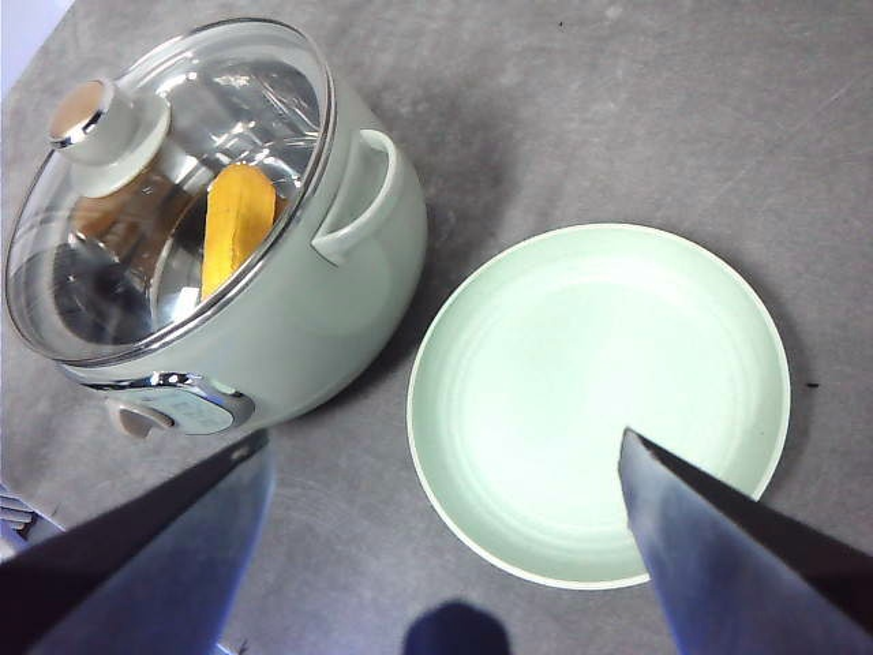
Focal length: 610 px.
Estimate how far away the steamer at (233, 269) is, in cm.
33.2
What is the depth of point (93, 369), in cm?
32.1
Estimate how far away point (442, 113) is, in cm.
49.0
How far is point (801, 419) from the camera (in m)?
0.300
